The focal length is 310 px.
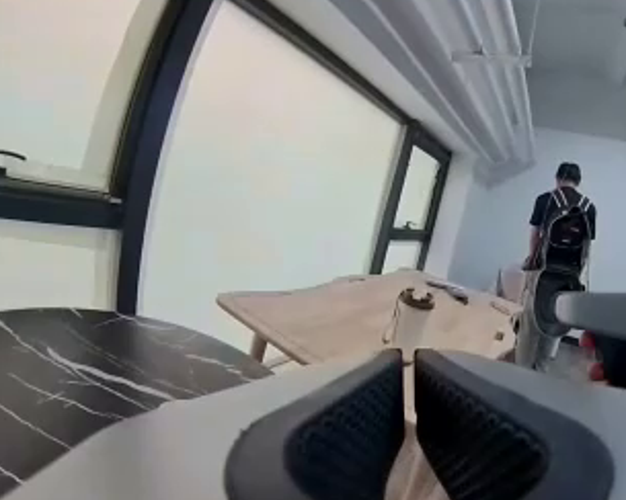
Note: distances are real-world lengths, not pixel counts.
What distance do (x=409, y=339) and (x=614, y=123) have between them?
3896mm

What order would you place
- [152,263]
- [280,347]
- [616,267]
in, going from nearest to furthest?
[280,347]
[152,263]
[616,267]

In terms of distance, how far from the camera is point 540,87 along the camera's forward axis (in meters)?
2.804

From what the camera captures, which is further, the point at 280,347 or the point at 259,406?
the point at 280,347

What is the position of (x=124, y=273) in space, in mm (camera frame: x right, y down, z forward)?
(-623, 89, 1023)

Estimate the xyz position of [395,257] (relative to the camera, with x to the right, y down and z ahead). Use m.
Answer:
(0.682, 0.071, 2.576)

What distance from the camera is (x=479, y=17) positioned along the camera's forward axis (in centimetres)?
100.6

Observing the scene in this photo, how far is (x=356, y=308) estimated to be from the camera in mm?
1104

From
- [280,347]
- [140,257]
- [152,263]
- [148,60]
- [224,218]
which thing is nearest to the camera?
[280,347]

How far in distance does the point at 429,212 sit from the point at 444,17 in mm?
1993

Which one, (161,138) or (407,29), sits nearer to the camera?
(161,138)

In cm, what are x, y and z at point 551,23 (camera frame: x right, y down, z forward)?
(216.7, -218.7, 188.1)

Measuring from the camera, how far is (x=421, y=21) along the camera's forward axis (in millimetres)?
1168

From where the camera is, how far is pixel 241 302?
96.7 cm

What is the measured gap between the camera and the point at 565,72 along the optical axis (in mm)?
2555

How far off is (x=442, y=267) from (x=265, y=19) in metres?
2.511

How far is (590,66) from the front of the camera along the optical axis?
2.165 meters

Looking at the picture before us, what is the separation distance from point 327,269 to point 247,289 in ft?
1.882

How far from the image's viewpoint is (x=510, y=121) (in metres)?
2.004

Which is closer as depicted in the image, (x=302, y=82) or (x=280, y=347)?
(x=280, y=347)

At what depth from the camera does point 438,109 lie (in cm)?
173.8

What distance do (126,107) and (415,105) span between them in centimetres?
158.1

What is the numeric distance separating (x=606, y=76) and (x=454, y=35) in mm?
3030
